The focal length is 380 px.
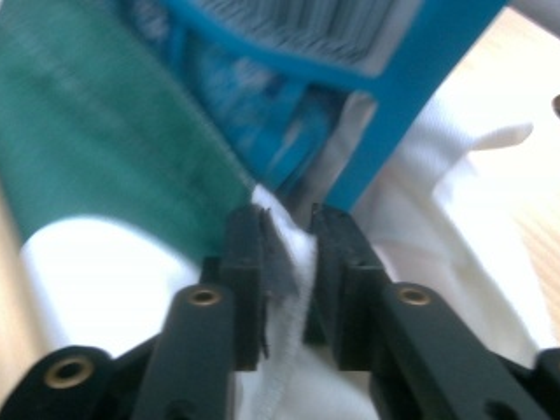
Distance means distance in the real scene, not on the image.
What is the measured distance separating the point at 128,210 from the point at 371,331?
5.50 inches

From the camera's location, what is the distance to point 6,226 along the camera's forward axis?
0.20 m

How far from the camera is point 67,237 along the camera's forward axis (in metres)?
0.18

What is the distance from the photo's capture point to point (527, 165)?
0.30 meters

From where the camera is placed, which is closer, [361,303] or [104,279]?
[361,303]

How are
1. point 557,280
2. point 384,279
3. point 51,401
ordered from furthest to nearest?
point 557,280, point 384,279, point 51,401

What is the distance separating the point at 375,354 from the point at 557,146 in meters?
0.32

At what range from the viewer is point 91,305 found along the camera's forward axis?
0.571ft

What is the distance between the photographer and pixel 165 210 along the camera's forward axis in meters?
0.18

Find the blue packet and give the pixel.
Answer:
(300, 79)

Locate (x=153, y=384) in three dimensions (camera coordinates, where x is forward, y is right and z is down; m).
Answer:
(0.050, -0.017, 0.024)

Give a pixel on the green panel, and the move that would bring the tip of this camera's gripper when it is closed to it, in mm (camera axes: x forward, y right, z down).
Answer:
(98, 165), offset (71, -91, -31)

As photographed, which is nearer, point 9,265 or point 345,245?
point 345,245

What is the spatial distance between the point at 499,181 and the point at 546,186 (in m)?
0.04

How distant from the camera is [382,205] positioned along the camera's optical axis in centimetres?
19.7

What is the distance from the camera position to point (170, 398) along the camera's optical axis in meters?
0.05

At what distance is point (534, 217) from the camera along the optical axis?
0.27 meters

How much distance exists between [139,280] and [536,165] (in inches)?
11.49

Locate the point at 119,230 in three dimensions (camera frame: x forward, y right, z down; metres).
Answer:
(0.181, -0.079, 0.010)
